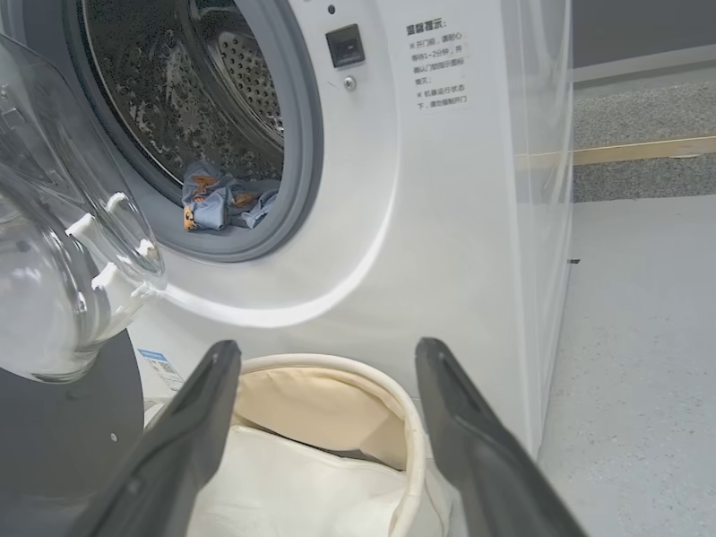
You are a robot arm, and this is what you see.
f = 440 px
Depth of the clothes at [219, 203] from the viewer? 19.6 inches
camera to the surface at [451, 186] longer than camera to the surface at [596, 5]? Nope
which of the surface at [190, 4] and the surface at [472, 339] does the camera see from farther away The surface at [190, 4]
